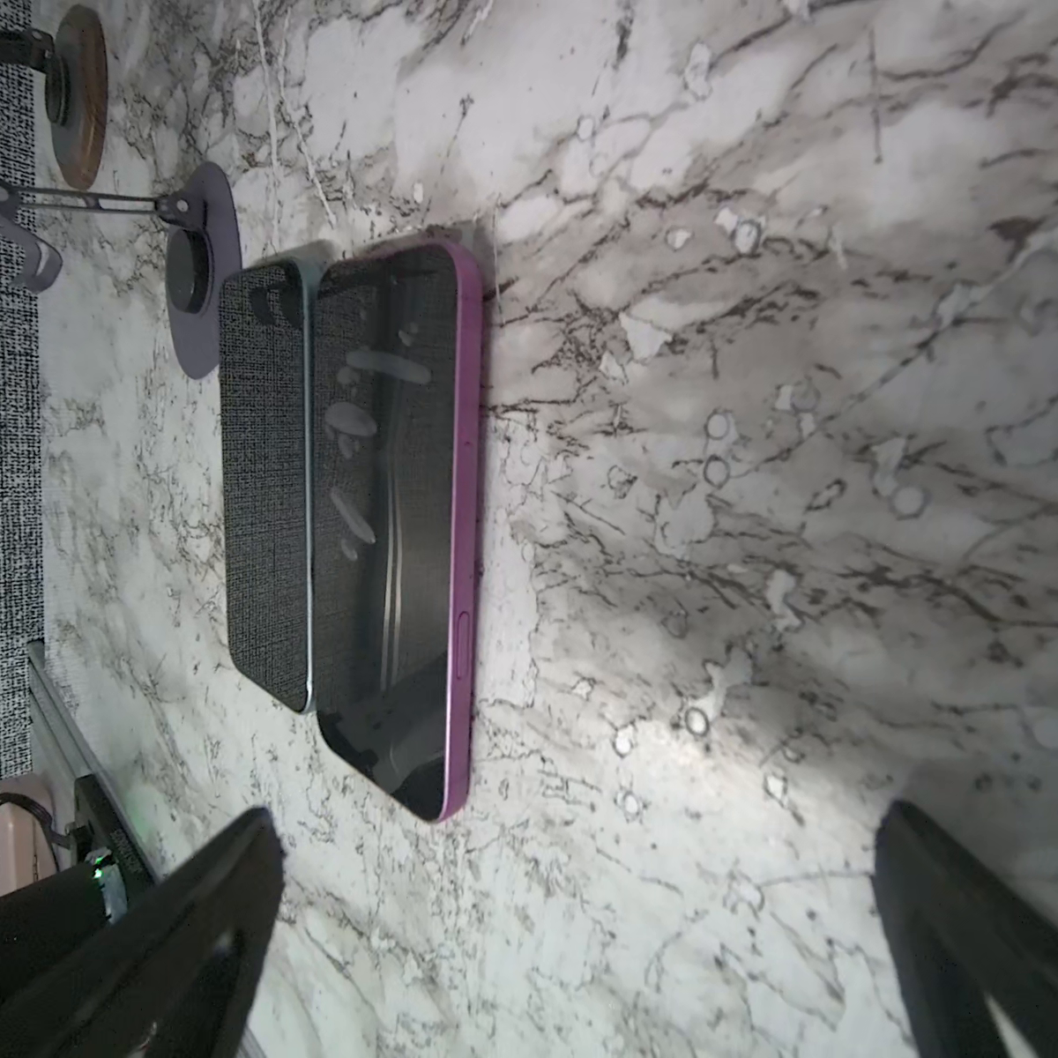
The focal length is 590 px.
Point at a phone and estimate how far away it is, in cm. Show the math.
Position in the image: (395, 314)
Edges: (383, 790), (399, 249)
Apparent size = √((399 - 383)² + (790 - 249)²) = 541 px
Actual size ≈ 14.5 cm
Depth = focal length · actual size / apparent size = 590 · 14.5 / 541 = 15.8 cm
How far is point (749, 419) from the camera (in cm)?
11.0
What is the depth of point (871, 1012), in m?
0.101
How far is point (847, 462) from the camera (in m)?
0.099
